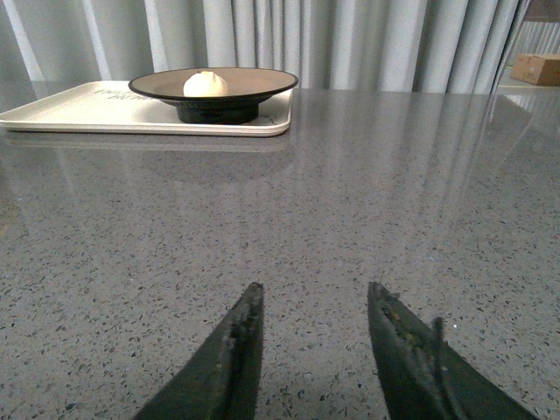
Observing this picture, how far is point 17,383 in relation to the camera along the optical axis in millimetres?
145

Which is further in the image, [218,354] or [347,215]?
[347,215]

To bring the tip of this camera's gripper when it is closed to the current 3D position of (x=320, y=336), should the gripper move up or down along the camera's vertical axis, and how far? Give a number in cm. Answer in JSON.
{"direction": "down", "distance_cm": 3.7}

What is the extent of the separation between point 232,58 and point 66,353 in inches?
24.73

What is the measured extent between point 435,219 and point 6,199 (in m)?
0.344

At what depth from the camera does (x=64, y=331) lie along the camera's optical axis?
0.553 ft

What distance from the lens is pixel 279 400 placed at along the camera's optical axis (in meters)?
0.140

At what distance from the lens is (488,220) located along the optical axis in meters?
0.265

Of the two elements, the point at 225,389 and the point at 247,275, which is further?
the point at 247,275

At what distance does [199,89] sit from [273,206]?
0.240m

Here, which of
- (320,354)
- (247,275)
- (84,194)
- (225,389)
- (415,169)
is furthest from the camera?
(415,169)

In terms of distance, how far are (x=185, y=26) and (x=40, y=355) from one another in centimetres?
66.6

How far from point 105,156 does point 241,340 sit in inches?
13.97

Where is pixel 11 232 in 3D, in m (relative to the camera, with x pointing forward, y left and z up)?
(0.242, 0.189, -0.013)

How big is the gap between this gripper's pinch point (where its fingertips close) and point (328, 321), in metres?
0.084

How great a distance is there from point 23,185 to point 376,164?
33.2 centimetres

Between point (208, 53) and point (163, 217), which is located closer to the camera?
point (163, 217)

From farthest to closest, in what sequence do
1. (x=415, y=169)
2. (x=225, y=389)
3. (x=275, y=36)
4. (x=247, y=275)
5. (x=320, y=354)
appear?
1. (x=275, y=36)
2. (x=415, y=169)
3. (x=247, y=275)
4. (x=320, y=354)
5. (x=225, y=389)

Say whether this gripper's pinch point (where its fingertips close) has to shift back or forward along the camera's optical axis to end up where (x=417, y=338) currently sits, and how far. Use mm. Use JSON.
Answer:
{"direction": "back", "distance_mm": 26}

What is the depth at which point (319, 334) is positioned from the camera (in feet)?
0.554

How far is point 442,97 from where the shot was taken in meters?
0.646

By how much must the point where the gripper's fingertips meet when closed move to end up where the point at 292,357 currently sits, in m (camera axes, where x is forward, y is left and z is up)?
(0.057, 0.002, -0.043)

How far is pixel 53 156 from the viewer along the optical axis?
1.201ft

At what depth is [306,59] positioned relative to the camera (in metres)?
0.655

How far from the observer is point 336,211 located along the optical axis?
0.273 m

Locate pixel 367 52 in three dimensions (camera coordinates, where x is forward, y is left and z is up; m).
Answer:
(0.673, -0.169, 0.313)

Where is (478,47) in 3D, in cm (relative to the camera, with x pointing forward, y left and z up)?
(63.3, -36.3, 30.6)
